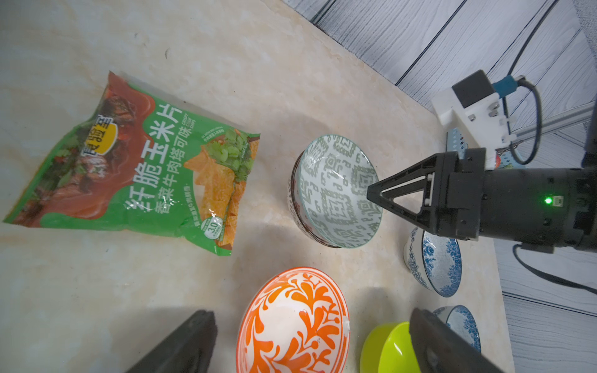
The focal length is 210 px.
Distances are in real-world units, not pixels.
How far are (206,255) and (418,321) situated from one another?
189 millimetres

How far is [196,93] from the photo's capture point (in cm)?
23.3

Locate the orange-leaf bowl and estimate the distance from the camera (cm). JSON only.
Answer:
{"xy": [290, 323], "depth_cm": 22.6}

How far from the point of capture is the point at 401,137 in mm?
447

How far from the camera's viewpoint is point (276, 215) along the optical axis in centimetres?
25.6

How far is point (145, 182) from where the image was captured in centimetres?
16.2

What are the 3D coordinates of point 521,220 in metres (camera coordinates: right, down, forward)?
(0.151, 0.016, 0.145)

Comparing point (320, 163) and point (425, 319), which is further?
point (320, 163)

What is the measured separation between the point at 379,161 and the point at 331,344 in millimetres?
290

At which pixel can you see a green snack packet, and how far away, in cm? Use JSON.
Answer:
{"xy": [138, 167], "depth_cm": 16.2}

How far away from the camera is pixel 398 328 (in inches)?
10.75

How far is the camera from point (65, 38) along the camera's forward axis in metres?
0.182

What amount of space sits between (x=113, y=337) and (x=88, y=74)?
0.690 ft

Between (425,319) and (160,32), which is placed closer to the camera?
(425,319)

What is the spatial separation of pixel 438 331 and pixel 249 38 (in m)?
0.348

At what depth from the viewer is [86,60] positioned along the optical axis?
18.7cm

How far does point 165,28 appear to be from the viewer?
229 millimetres

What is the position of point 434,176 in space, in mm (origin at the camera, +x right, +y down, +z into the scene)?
(114, -15, 183)

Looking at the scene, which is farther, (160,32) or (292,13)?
(292,13)
